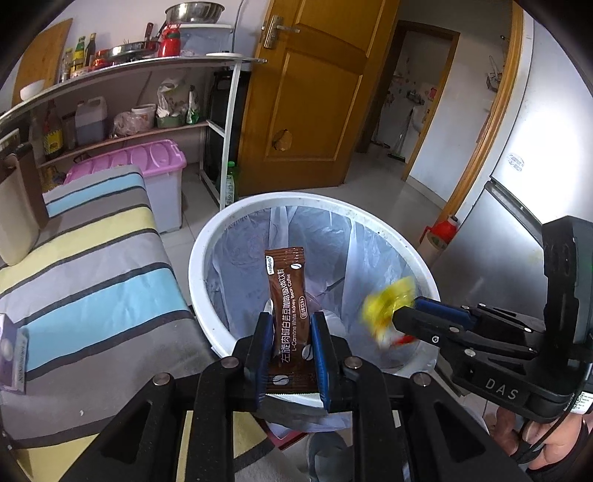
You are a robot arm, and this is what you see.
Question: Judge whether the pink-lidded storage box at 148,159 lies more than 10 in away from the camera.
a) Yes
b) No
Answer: a)

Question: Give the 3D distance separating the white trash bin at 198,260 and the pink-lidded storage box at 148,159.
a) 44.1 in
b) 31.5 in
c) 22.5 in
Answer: b)

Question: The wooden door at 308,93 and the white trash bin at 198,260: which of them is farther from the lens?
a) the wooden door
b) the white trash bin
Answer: a)

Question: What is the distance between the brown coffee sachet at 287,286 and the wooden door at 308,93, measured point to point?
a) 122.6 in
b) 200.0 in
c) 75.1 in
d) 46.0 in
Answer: d)

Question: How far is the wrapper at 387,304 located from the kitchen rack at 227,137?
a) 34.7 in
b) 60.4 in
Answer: a)

